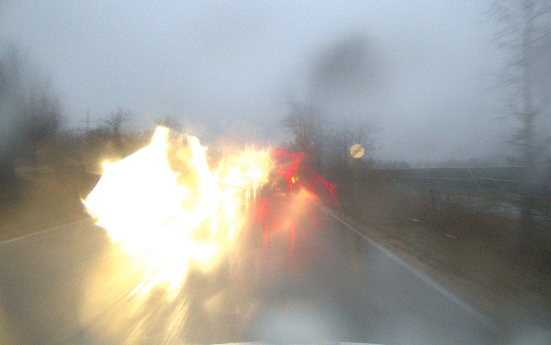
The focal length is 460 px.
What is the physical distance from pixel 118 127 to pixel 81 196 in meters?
10.5

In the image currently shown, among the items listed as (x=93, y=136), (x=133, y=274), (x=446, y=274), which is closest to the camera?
(x=133, y=274)

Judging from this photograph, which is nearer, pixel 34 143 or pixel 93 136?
pixel 34 143

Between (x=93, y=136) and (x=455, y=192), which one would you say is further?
(x=93, y=136)

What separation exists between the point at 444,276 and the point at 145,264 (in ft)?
15.4

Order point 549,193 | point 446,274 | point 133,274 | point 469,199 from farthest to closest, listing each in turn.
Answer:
1. point 469,199
2. point 549,193
3. point 446,274
4. point 133,274

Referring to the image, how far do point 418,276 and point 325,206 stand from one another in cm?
1230

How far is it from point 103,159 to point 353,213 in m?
17.7

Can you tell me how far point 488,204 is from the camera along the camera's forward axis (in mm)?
14948

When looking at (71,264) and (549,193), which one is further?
(549,193)

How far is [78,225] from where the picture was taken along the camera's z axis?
12.9 meters

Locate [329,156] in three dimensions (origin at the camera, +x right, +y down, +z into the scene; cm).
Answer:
(203, -52, 1920)

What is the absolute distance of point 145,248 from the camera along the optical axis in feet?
29.3

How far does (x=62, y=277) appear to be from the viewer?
255 inches

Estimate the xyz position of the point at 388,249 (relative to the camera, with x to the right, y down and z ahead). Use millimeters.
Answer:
(2260, 1577, 9636)

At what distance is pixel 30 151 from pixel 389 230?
50.9ft

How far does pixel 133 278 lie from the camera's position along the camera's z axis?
21.7 feet

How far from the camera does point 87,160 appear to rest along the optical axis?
2547 centimetres

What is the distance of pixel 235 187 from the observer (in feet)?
135

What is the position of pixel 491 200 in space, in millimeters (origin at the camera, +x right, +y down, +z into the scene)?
(6813, 956, 14953)

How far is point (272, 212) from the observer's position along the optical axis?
1922 cm

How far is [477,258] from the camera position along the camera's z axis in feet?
27.7

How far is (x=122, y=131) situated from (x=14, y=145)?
14327 millimetres
